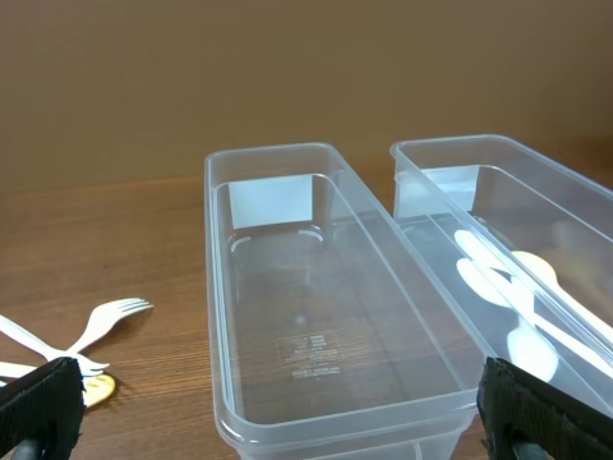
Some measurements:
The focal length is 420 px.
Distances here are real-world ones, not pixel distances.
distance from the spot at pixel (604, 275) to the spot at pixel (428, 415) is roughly 0.270 meters
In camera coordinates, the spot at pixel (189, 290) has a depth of 0.381 meters.
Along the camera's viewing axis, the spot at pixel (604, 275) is 0.360 meters out.
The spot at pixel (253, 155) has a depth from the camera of 0.416 meters.
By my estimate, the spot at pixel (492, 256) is 0.296 meters from the camera.
